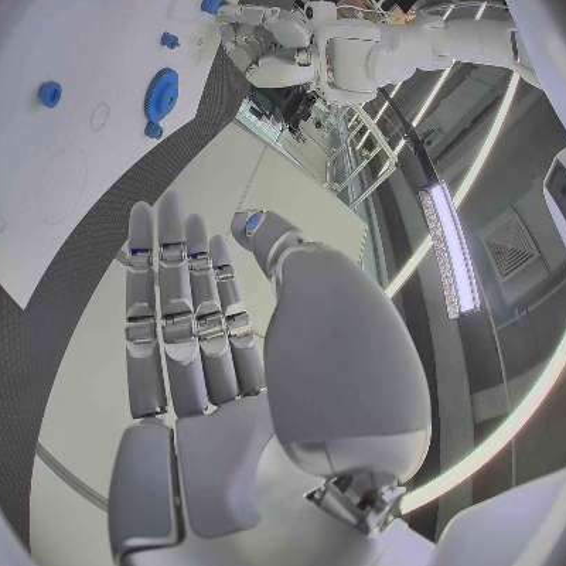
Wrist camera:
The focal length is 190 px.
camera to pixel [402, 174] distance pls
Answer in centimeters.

205.3 cm

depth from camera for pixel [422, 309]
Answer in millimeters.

1561 mm

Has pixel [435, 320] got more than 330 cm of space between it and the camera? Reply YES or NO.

NO

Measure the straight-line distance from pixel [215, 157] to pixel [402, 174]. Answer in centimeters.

233.6 cm

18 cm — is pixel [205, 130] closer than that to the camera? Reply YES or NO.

NO

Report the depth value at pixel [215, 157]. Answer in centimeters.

82.0 cm

